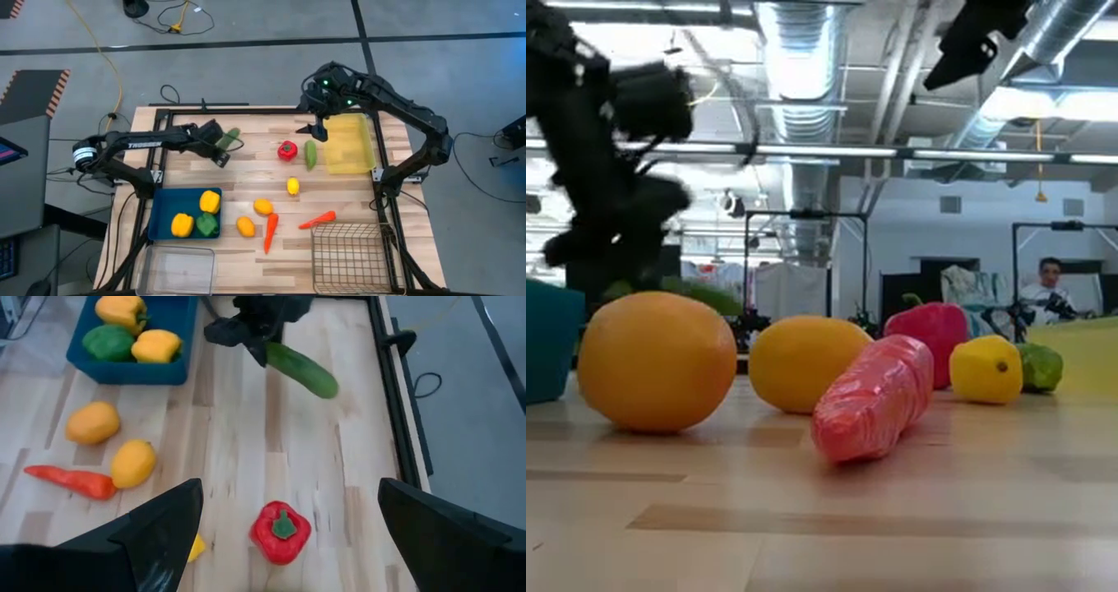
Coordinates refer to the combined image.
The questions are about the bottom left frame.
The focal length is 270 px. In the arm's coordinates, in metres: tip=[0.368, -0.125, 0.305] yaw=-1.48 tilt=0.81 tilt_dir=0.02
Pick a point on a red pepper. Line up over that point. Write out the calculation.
Red pepper: at (282, 530)
Spot straight below the gripper: (262, 545)
Error right in the image ≈ 0.025 m
Error up in the image ≈ 0.017 m
Image right, in the arm's axes = (cos(yaw), sin(yaw)) = (cos(-1.48), sin(-1.48)) = (0.091, -0.996)
Image up, in the arm's axes = (-sin(yaw), cos(yaw)) = (0.996, 0.091)
Move = error right · image right + error up · image up = 0.025 · (0.091, -0.996) + 0.017 · (0.996, 0.091) = (0.019, -0.023) m
Goal = tip + move = (0.368, -0.125) + (0.019, -0.023) = (0.387, -0.148) m
Distance to move = √(0.019² + (-0.023)²) = 0.030 m
Lined up before the move (within 0.02 m)? 0.030 ≥ 0.02, so no
